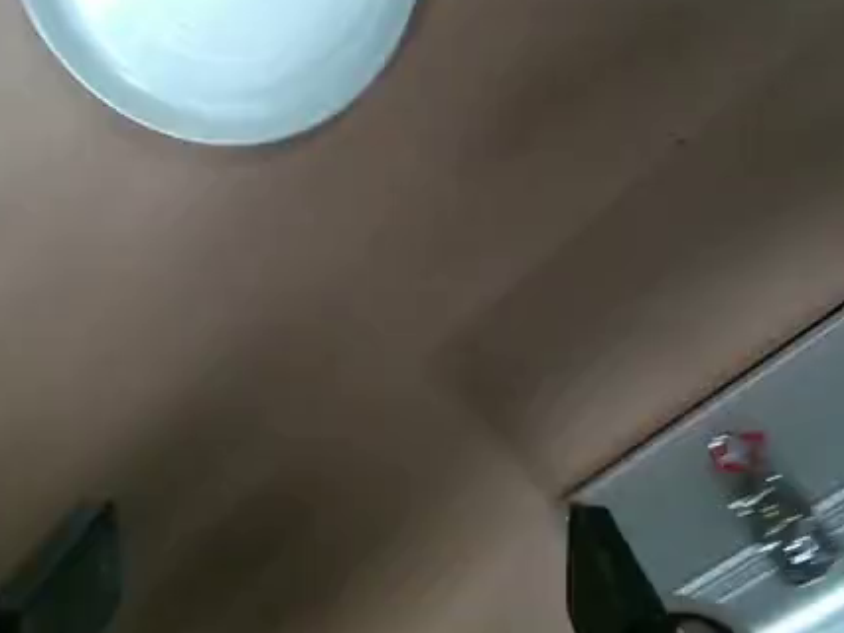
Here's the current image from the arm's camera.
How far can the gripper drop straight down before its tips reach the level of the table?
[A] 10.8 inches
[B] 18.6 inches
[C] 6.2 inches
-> [A]
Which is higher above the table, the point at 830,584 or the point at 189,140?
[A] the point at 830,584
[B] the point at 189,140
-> [A]
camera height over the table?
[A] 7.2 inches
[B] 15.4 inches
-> [B]
